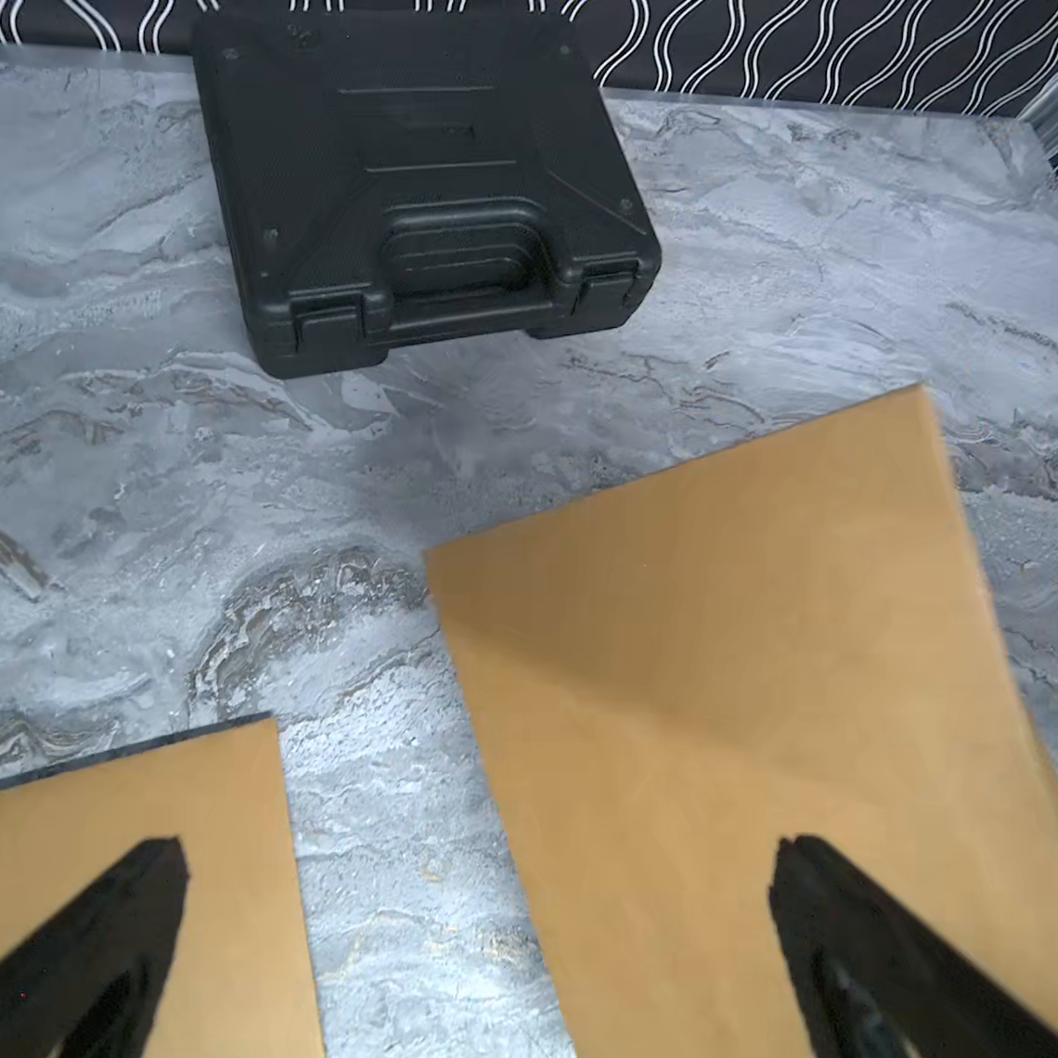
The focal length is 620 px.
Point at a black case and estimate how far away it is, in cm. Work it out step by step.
Location: (419, 193)
Endpoints: (220, 201), (617, 139)
Size in the image = √((617 − 220)² + (201 − 139)²) = 402 px
Actual size ≈ 22.6 cm
Depth = focal length × actual size / size in the image = 620 × 22.6 / 402 = 34.9 cm
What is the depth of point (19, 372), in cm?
31.7
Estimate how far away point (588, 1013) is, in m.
0.239
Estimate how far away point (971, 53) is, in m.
0.539
